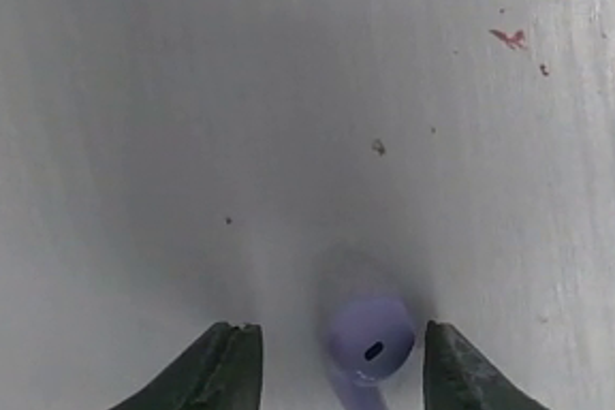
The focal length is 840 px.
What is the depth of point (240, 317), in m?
0.153
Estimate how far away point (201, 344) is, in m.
0.128
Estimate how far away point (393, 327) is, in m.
0.148
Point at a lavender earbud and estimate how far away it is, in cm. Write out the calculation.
Position in the image: (370, 329)
Edges: (326, 354), (399, 368)
Apparent size = √((399 − 326)² + (368 − 354)²) = 74 px
Physical size ≈ 1.3 cm
Depth = focal length × physical size / apparent size = 840 × 1.3 / 74 = 14.8 cm
